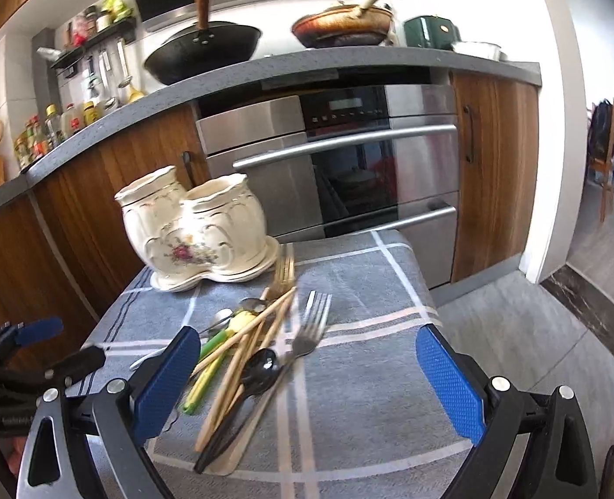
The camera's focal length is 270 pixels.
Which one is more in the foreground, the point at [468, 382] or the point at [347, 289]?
The point at [468, 382]
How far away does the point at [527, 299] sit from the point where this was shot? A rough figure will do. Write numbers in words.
Seventy-five centimetres
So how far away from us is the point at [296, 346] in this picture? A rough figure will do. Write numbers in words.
Twenty-two centimetres
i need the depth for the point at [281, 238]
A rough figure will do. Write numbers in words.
Fifty-nine centimetres
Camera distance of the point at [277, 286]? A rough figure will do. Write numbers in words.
Thirty centimetres
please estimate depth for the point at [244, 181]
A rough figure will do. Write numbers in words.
Twenty-eight centimetres
